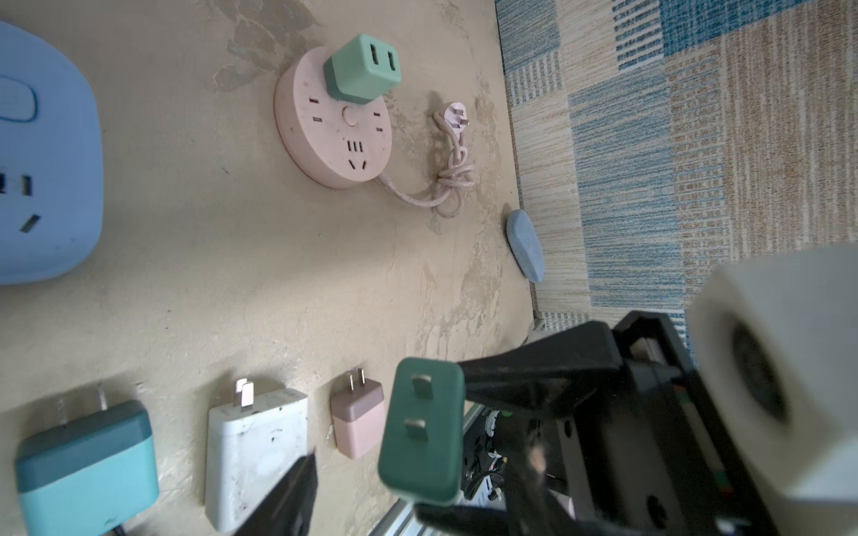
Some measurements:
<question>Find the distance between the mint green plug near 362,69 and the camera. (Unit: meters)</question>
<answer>0.215 meters</answer>
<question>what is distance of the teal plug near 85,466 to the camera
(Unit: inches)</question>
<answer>5.1 inches</answer>
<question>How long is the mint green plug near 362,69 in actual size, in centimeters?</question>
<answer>6.0 centimeters</answer>
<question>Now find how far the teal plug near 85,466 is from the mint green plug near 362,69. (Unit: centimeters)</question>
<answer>25.2 centimeters</answer>
